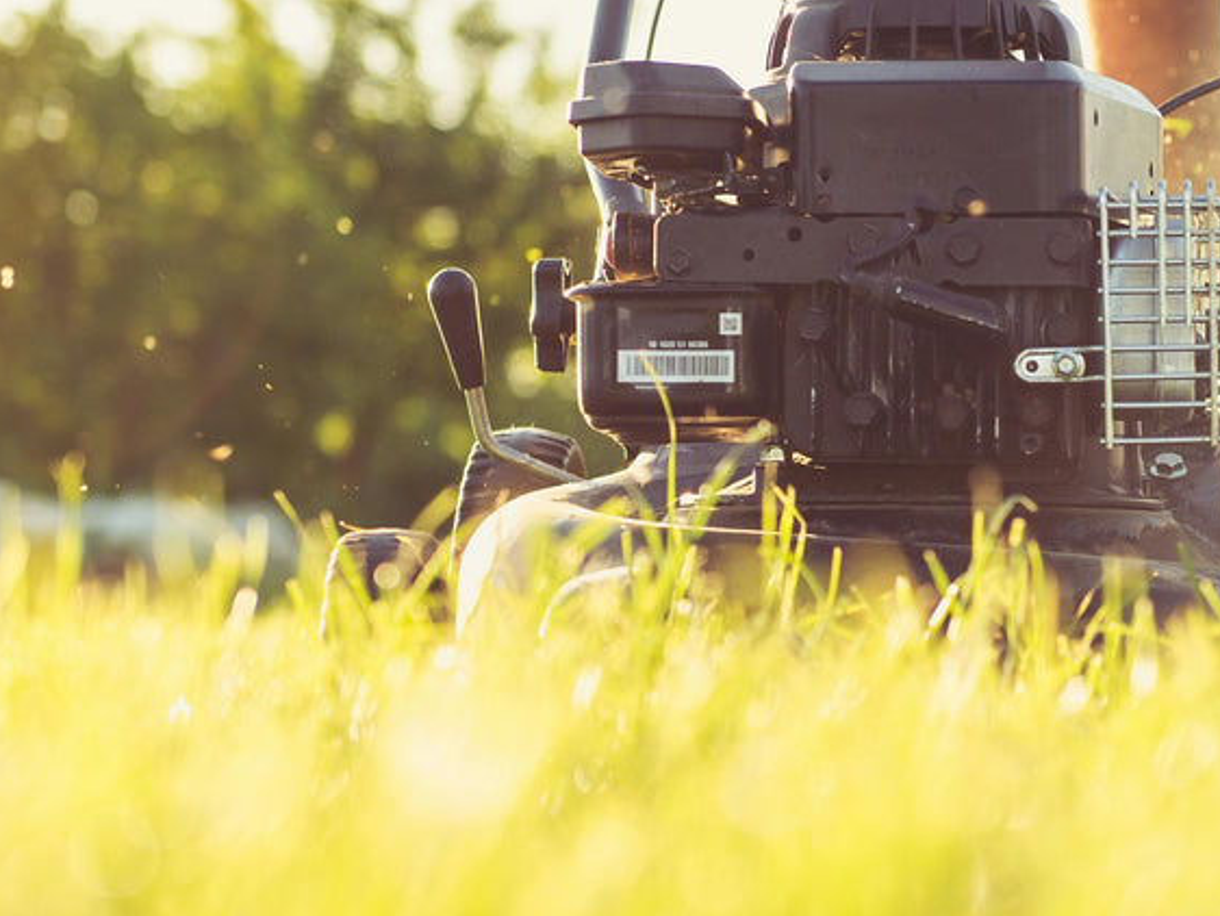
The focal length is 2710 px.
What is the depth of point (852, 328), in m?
1.365
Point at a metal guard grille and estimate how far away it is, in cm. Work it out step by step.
Pixel: (1171, 317)
Edges: (1166, 183), (1190, 463)
Span in the image = √((1190 - 1166)² + (463 - 183)²) = 281 px
Real span ≈ 14.1 cm
Distance = focal length · real span / span in the image = 2710 · 14.1 / 281 = 136.0 cm
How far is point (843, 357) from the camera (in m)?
1.364
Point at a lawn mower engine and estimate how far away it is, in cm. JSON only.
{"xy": [910, 307], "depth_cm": 135.0}
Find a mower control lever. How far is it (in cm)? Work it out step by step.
Pixel: (469, 365)
Edges: (435, 274), (519, 469)
Span in the image = √((519 - 435)² + (469 - 274)²) = 212 px
Real span ≈ 11.7 cm
Distance = focal length · real span / span in the image = 2710 · 11.7 / 212 = 149.6 cm
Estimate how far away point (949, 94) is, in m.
1.366
